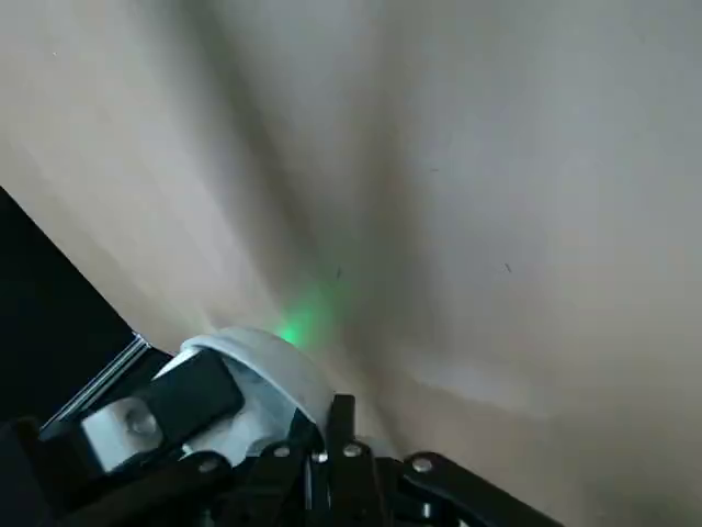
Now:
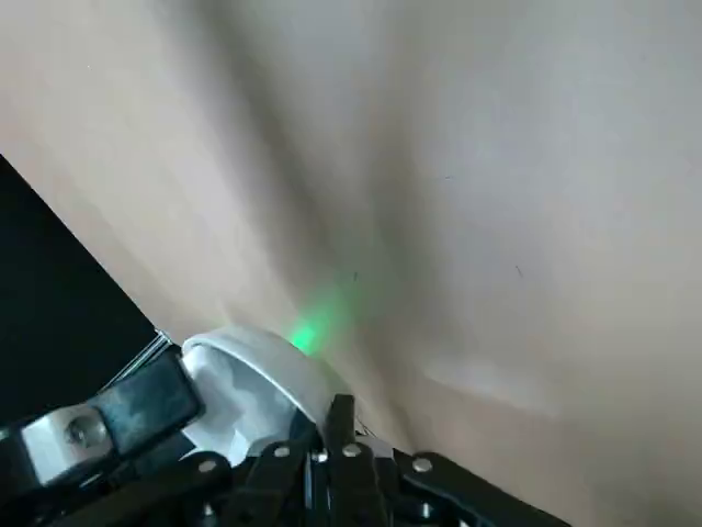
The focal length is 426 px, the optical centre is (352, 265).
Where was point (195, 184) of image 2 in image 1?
[174, 182]
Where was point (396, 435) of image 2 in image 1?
[381, 437]
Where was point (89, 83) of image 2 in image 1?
[62, 76]
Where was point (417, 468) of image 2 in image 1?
on the gripper
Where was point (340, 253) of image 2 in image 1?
[324, 251]
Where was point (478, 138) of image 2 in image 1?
[464, 132]
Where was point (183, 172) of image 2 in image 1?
[162, 169]
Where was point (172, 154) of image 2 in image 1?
[150, 150]
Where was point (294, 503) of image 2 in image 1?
on the gripper
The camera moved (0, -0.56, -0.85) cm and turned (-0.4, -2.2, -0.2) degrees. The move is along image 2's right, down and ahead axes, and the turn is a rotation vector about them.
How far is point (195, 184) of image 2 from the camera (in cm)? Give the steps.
In image 1: (174, 182)
Lens distortion: small
Without the rotation = (174, 182) rotated by (0.4, 2.2, 0.2) degrees = (193, 180)
Parallax in y = 180 − 184 = -4 px, too small to triangulate
Depth by eye ≈ 58.6 cm
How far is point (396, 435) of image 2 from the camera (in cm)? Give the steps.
In image 1: (381, 437)
Lens distortion: small
Without the rotation = (381, 437) rotated by (0.4, 2.2, 0.2) degrees = (397, 434)
Parallax in x = 397 − 396 = 1 px, too small to triangulate
Depth by eye ≈ 79.8 cm
